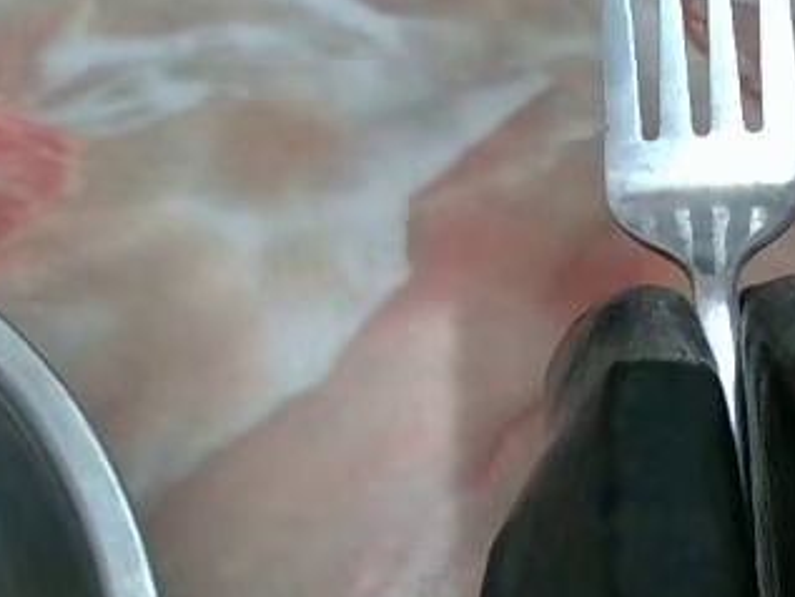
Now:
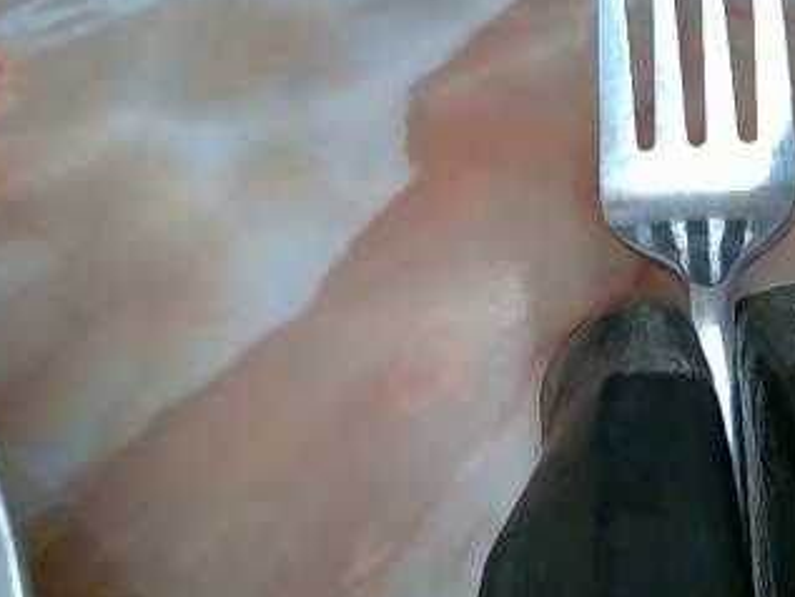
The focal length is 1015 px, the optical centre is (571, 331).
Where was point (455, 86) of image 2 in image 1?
[446, 197]
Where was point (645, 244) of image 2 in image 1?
moved
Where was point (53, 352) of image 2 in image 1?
[120, 399]
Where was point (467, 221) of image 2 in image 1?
[454, 314]
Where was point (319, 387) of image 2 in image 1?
[334, 441]
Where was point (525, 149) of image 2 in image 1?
[501, 256]
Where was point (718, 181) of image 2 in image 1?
moved
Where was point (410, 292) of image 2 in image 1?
[406, 369]
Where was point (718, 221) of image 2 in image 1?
moved
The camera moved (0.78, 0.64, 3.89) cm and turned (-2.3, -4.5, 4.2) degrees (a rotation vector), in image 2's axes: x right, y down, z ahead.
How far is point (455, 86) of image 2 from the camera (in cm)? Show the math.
In image 1: (446, 197)
Lens distortion: small
Corrected for the turn = (446, 197) rotated by (2.3, 4.5, -4.2) degrees = (515, 163)
Disparity in y = 163 - 86 = 77 px
Pixels from centre = 163 - 331 = -168 px
Depth = (focal length * move down - pixels from centre * move ahead) / disparity = (1015 * 0.64 - (-168) * 3.89) / 77 = (649.6 - (-653.52)) / 77 = 1303.12 / 77 = 16.9 cm
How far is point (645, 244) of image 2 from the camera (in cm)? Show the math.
In image 1: it moved, so can't triangulate
Estimated depth: about 12.8 cm
